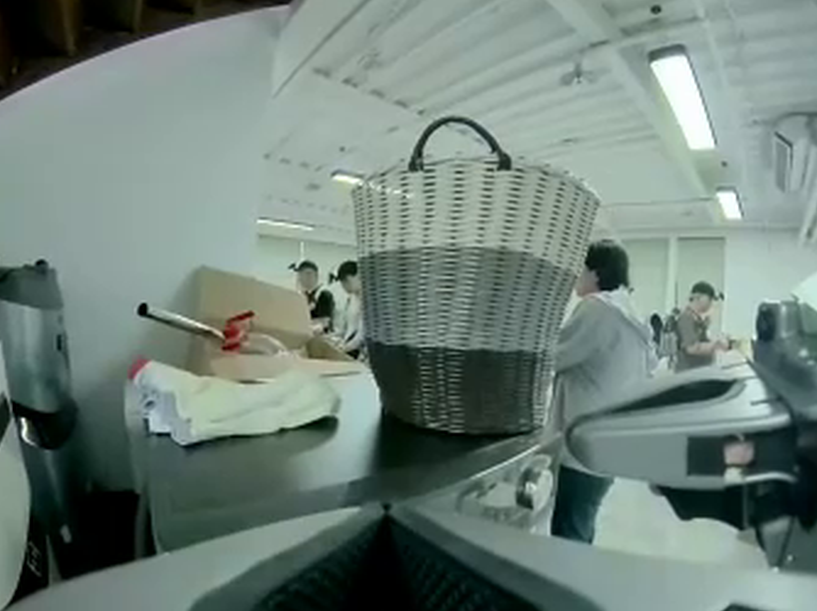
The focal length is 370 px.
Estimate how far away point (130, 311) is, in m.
1.419
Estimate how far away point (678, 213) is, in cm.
379.7
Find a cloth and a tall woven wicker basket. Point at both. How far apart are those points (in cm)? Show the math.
Cloth: at (194, 409), depth: about 48.8 cm
Tall woven wicker basket: at (470, 248), depth: about 51.0 cm
Gap in the image plane: about 45.8 cm
Depth gap = 51.0 - 48.8 = 2.2 cm
Straight-line distance = sqrt(gap in the image plane^2 + depth gap^2) = sqrt(45.8^2 + 2.2^2) = 45.9 cm
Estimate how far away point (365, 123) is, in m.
2.899
